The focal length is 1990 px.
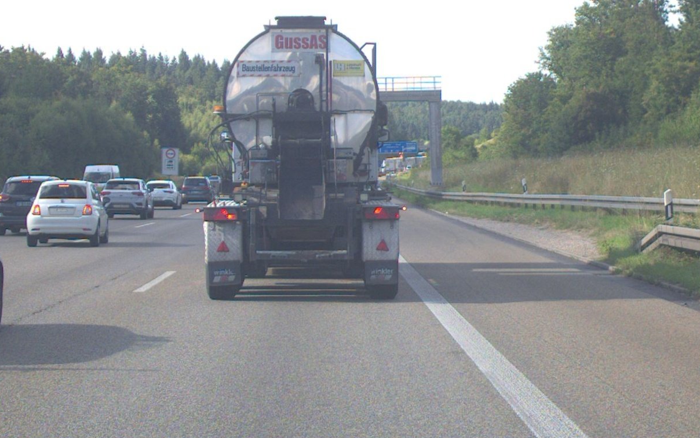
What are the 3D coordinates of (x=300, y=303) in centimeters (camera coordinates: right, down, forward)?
(-60, 102, 2400)

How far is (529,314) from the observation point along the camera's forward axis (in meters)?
22.2

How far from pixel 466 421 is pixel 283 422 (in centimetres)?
117

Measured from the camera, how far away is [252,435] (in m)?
11.7

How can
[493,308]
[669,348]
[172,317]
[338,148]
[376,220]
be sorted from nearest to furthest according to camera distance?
[669,348] < [172,317] < [493,308] < [338,148] < [376,220]

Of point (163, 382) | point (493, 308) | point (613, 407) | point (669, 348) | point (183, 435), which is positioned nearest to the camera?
point (183, 435)

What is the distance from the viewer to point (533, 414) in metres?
12.9

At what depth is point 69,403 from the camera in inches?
533

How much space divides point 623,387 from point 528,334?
4630mm

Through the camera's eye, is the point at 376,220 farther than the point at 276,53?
Yes

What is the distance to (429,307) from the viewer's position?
2336cm

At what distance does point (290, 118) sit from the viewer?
24.9 m

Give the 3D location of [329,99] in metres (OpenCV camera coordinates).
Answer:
(-0.26, -1.48, 24.85)

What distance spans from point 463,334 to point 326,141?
235 inches

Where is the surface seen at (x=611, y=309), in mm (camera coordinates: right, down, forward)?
(3018, 1037, 22891)

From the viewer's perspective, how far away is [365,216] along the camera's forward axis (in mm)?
24304

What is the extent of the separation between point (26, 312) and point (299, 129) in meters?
4.44

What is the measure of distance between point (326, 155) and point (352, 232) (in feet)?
3.59

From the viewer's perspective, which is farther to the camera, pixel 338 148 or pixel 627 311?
pixel 338 148

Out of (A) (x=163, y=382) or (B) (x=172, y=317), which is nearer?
(A) (x=163, y=382)

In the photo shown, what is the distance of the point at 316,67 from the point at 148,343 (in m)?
7.34

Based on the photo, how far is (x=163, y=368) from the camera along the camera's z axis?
1596cm

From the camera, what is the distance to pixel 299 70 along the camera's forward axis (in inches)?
984
